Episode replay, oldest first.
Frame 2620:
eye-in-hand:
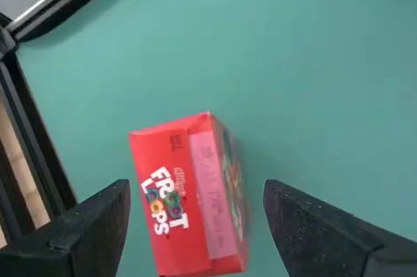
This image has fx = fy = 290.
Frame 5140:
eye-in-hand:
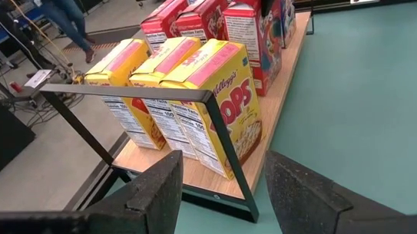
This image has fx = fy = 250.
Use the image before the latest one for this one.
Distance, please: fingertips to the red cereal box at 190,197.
About 26 mm from the red cereal box at 190,197.

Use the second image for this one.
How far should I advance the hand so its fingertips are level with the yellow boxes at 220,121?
The yellow boxes at 220,121 is 59 mm ahead.

